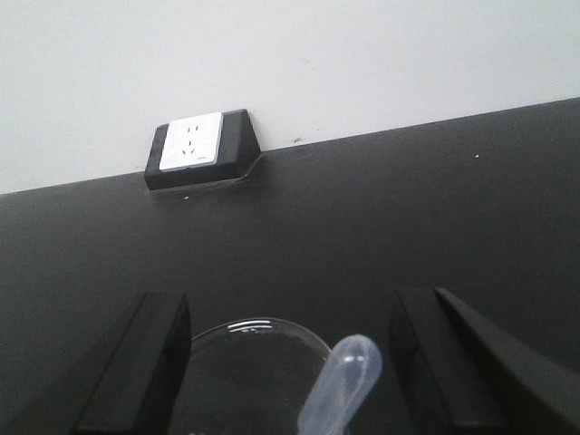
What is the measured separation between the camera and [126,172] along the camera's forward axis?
74.8cm

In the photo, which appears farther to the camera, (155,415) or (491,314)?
(491,314)

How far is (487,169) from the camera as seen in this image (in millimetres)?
433

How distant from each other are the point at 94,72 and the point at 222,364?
579 millimetres

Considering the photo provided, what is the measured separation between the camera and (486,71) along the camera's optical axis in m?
0.538

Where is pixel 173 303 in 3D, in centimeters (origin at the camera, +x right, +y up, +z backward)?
(-2.7, -2.3, -10.5)

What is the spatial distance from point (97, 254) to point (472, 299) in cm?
39.2

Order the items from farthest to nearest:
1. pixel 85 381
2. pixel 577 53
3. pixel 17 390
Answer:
pixel 577 53 → pixel 17 390 → pixel 85 381

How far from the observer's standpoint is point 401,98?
1.899 ft

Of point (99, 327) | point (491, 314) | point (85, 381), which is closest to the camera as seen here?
point (85, 381)

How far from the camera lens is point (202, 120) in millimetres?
643

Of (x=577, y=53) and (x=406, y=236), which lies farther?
(x=577, y=53)

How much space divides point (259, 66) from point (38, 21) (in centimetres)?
33.3

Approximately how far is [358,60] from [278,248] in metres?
0.293

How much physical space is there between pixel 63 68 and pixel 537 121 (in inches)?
25.45

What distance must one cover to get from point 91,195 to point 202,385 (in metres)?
0.544

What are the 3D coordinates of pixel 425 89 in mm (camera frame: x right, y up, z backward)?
(170, 144, -566)

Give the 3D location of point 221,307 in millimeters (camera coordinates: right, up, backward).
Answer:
(-53, -80, -345)

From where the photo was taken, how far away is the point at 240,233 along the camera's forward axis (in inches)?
17.81

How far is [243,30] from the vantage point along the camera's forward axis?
0.586 metres

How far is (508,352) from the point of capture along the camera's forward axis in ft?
0.266

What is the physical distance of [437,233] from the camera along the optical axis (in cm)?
36.1

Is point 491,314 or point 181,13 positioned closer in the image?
point 491,314
